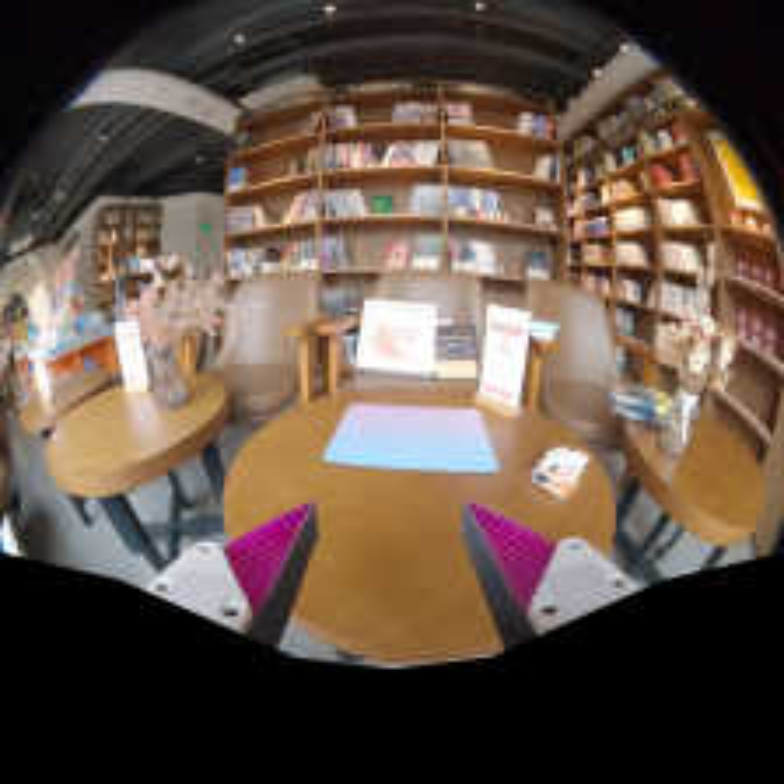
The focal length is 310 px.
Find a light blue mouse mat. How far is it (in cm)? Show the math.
Pixel: (414, 439)
Edges: (335, 434), (492, 442)
Size in the image = sqrt((492 - 335)^2 + (442 - 434)^2) = 157 px
Physical size ≈ 26.8 cm
Depth = focal length * physical size / size in the image = 310 * 26.8 / 157 = 52.9 cm
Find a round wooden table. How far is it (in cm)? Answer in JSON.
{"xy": [351, 526], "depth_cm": 32.5}
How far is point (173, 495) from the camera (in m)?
0.868
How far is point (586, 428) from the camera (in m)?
0.760
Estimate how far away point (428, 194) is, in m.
1.715
